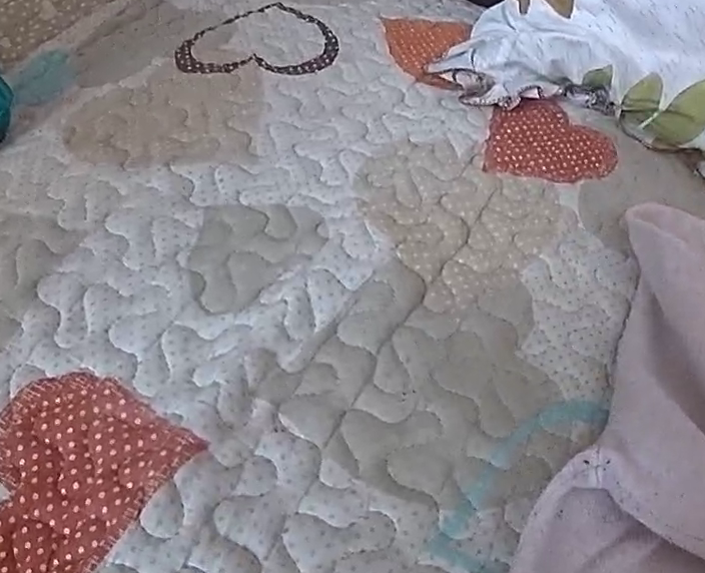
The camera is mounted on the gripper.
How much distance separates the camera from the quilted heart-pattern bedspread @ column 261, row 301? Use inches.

It's roughly 10 inches from the lens.

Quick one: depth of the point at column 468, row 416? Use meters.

Close to 0.23 meters.

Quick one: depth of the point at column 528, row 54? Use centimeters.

Roughly 38 centimeters from the viewpoint.

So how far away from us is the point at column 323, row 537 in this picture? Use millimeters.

Its depth is about 192 millimeters.

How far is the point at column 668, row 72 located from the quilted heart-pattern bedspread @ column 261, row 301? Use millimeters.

Close to 305 millimeters.

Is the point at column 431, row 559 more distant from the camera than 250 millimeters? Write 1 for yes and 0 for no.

0

